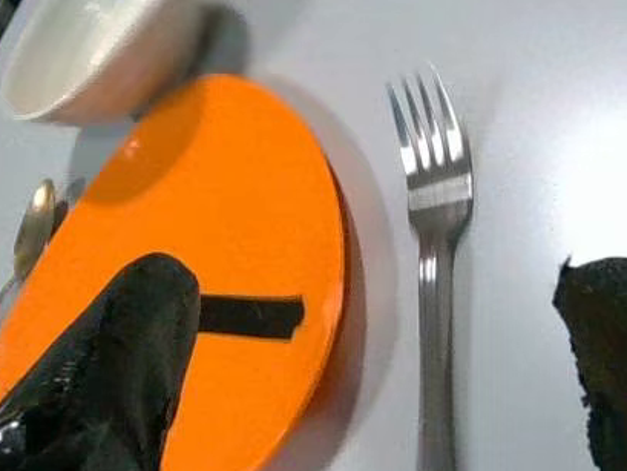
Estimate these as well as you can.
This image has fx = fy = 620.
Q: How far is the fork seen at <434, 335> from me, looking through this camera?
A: About 19.2 cm
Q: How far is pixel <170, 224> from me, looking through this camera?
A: About 31.2 cm
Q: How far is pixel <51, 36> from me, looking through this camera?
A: About 39.4 cm
